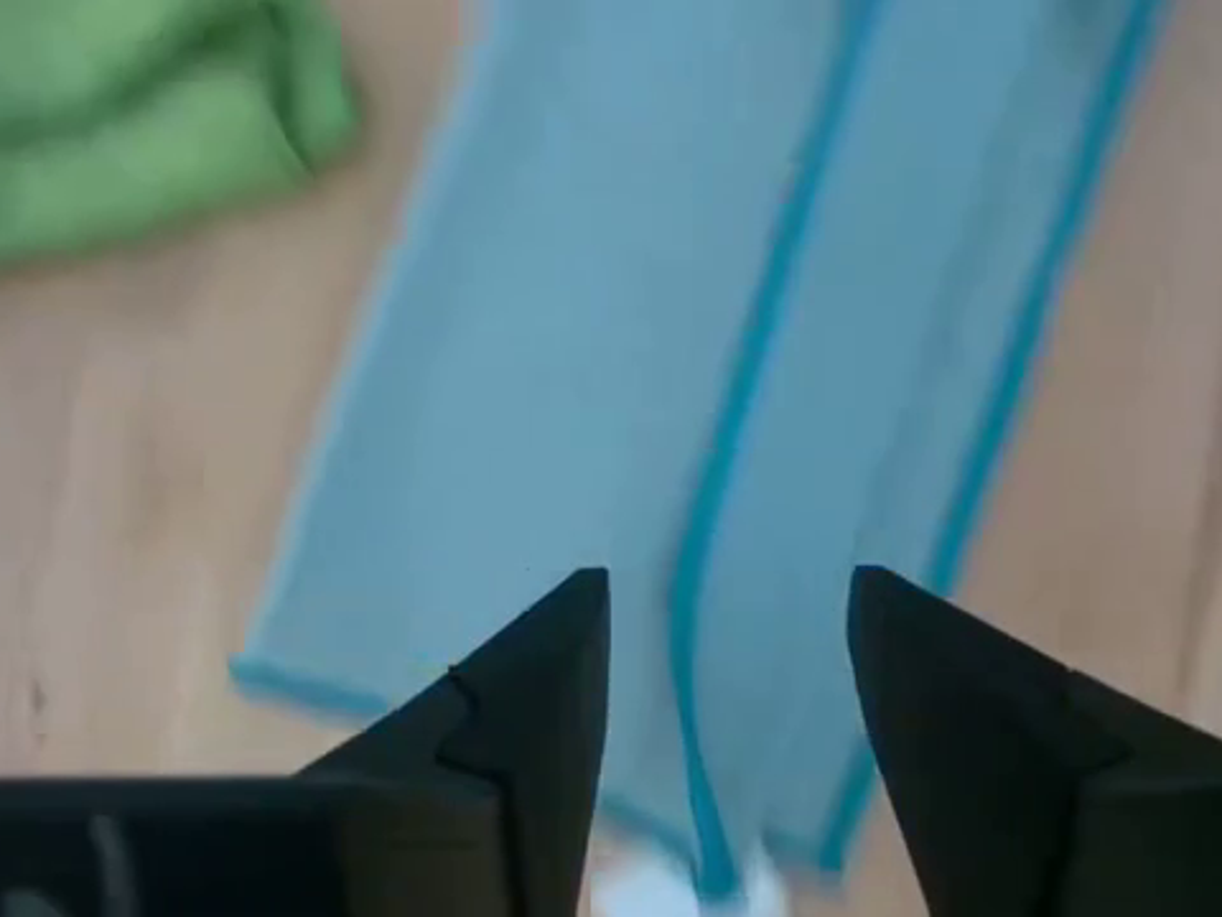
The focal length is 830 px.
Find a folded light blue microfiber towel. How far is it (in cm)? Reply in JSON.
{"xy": [678, 383], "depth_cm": 23.5}
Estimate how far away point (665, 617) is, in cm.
23.4
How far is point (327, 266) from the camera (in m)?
0.24
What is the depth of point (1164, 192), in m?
0.23
